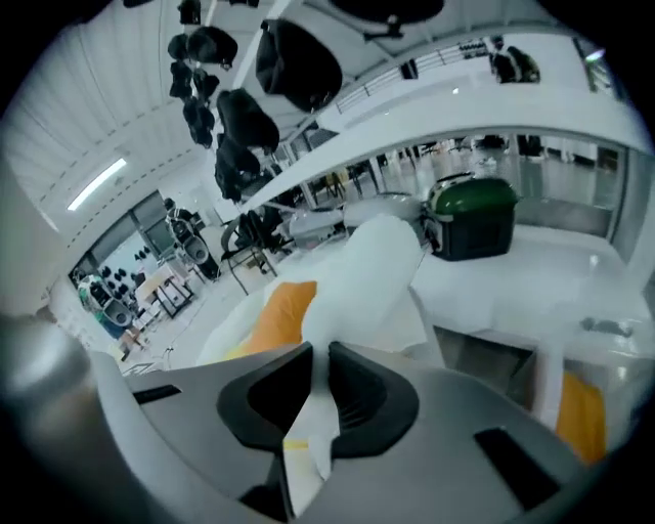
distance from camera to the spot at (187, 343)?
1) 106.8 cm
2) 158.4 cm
1
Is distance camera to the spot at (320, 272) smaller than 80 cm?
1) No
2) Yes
2
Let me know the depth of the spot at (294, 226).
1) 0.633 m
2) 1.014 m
2
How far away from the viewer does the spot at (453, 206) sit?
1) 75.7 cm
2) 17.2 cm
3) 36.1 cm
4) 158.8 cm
3
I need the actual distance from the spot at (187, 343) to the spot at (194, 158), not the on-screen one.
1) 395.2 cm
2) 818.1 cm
1
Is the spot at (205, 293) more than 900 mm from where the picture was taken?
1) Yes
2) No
1
